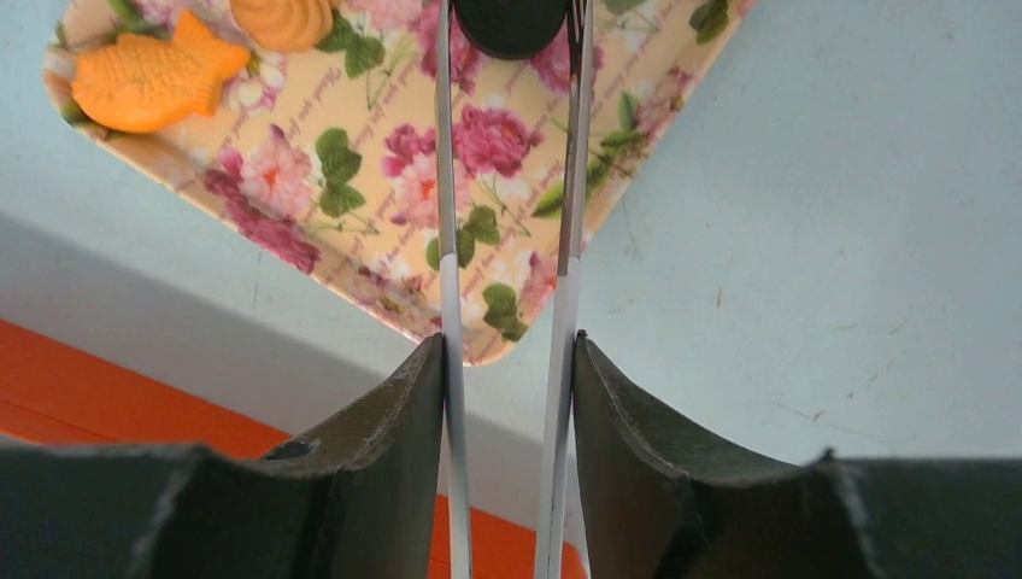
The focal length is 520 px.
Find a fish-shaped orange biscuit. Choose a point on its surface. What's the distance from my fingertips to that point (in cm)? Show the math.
Where the fingertips would meet: at (509, 348), depth ≈ 14.9 cm
Fish-shaped orange biscuit: at (147, 81), depth ≈ 19.3 cm
Ahead = object depth − fingertip depth = 19.3 − 14.9 = 4.4 cm
Right of the fingertips ≈ -13.6 cm
Down from the fingertips ≈ -9.5 cm
Total distance = √(ahead² + right² + down²) = √(4.4² + (-13.6)² + (-9.5)²) = 17.2 cm
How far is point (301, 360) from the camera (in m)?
0.237
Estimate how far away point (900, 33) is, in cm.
24.3
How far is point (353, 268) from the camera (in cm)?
23.0
